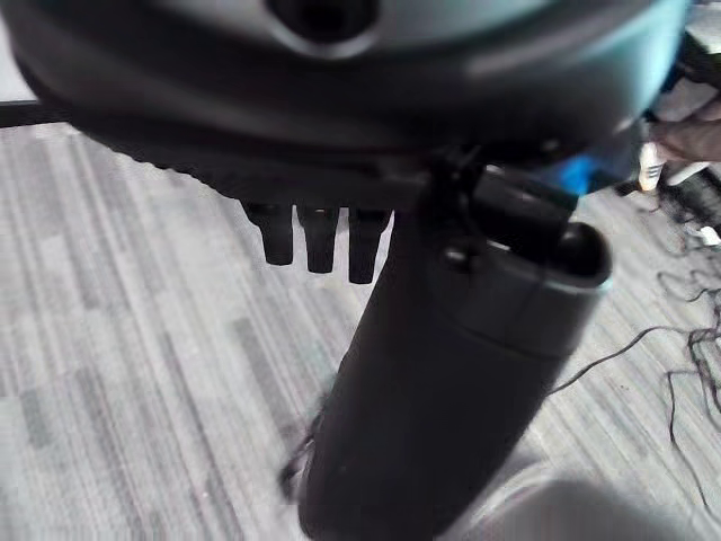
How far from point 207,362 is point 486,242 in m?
0.638

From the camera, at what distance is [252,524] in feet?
1.699

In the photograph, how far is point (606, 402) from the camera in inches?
34.01

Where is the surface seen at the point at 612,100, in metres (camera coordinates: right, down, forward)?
(0.036, -0.026, 0.050)

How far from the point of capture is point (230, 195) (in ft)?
0.257

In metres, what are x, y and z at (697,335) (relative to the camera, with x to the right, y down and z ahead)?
(1.120, 0.179, 1.130)

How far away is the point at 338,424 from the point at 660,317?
139.1cm

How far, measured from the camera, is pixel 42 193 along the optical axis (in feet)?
2.119

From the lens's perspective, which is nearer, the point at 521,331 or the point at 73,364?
the point at 521,331

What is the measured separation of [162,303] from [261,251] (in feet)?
0.705

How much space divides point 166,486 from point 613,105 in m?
0.654

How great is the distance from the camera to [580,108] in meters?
0.050

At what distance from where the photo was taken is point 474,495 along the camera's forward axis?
0.101 meters

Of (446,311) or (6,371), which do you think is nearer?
(446,311)

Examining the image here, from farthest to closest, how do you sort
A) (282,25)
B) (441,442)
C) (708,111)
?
(708,111)
(441,442)
(282,25)

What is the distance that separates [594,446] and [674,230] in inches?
45.84

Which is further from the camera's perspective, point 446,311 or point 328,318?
point 328,318

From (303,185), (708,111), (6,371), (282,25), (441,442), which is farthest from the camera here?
(708,111)

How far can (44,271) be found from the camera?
1.930ft

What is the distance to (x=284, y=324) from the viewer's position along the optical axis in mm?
685

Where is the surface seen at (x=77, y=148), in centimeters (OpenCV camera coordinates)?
(-60.0, -28.1, 71.0)

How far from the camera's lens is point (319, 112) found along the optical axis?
5.0cm

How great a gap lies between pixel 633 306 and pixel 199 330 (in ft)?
4.087
